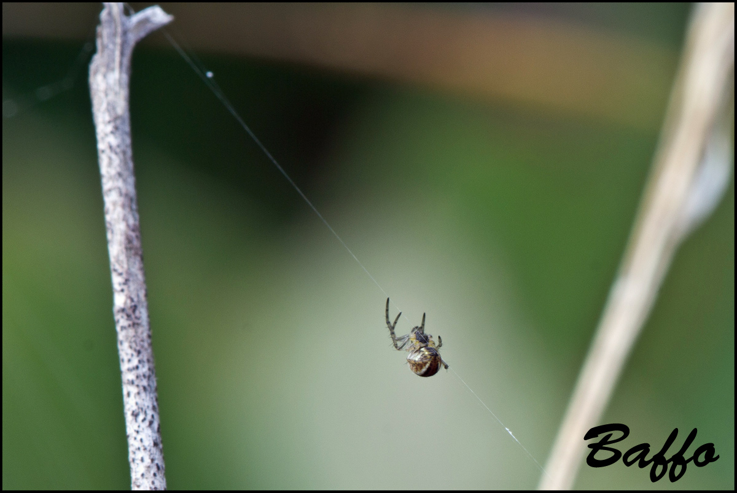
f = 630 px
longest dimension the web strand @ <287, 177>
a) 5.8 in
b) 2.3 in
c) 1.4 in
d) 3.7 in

b)

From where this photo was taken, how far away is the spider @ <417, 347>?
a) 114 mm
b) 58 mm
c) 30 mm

b)

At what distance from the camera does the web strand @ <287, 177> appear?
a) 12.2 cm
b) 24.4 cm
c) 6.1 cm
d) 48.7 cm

c)

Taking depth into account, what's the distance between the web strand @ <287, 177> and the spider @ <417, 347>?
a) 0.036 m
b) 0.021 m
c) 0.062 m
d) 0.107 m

b)

